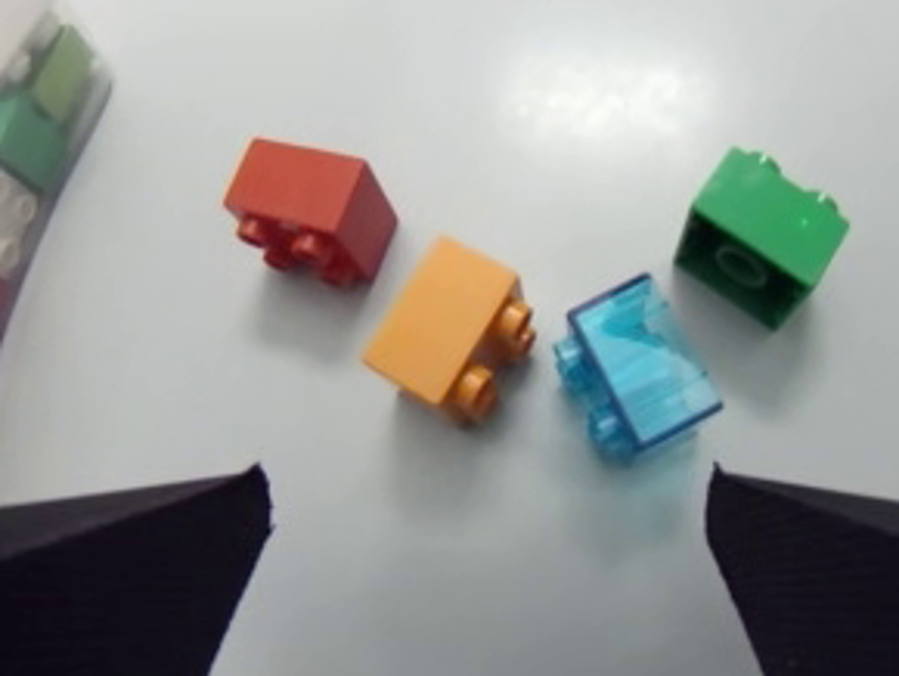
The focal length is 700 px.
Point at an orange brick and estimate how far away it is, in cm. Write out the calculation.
Position in the image: (457, 330)
Opposite edges: (416, 398), (500, 264)
Size in the image = sqrt((500 - 416)^2 + (398 - 264)^2) = 158 px
Physical size ≈ 3.2 cm
Depth = focal length * physical size / size in the image = 700 * 3.2 / 158 = 14.2 cm
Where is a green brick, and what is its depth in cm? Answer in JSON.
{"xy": [767, 224], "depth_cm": 13.8}
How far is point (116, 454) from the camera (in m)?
0.173
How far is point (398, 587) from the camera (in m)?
0.154
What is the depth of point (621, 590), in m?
0.148
